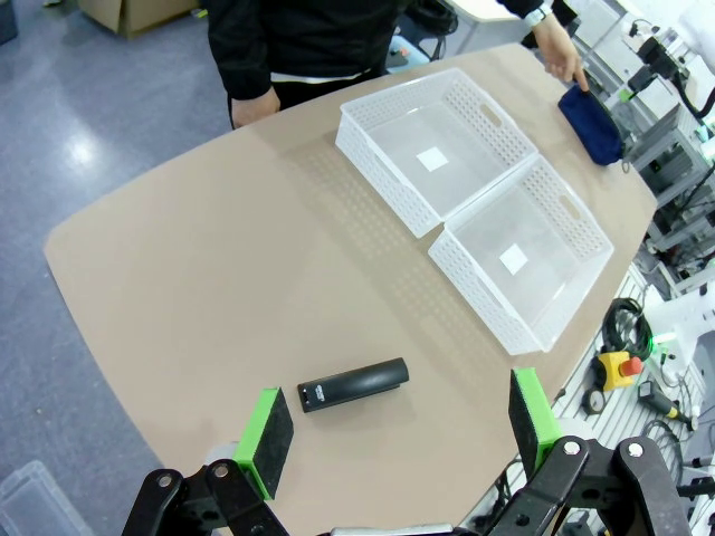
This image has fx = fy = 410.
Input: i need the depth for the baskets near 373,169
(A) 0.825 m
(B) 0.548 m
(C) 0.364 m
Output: (B) 0.548 m
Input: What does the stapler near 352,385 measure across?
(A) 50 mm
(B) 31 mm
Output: (B) 31 mm
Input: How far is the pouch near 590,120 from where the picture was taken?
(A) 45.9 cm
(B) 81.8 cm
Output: (B) 81.8 cm
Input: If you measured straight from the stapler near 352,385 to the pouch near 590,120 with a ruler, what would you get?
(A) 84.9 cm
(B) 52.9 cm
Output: (A) 84.9 cm
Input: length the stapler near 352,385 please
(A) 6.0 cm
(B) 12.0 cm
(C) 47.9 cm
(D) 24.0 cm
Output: (B) 12.0 cm
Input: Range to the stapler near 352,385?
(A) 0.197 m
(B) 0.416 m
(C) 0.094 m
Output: (B) 0.416 m
